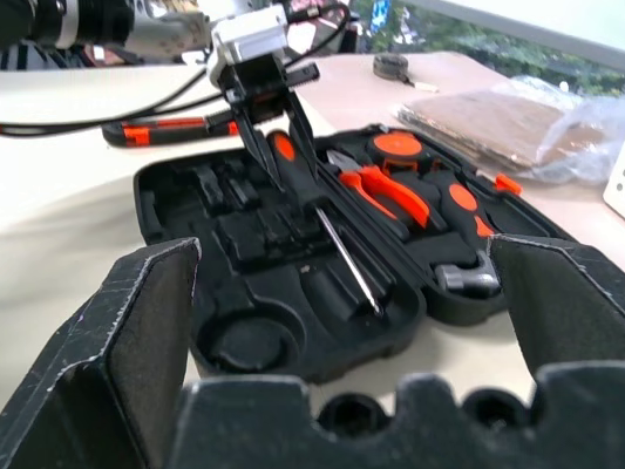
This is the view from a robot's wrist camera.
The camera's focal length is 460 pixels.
In this image, the depth of the steel shaft seen at [348, 259] is roughly thirty-one centimetres.
The scene depth at the orange-and-black utility knife seen at [165, 131] is forty-eight centimetres.
The distance from the camera to the spot at [332, 256] is thirty-two centimetres.
The scene depth at the spot at [0, 151] is forty-four centimetres.
The range from the camera to the spot at [291, 137] is thirty-seven centimetres.
The spot at [346, 382] has a depth from the camera of twenty-six centimetres.
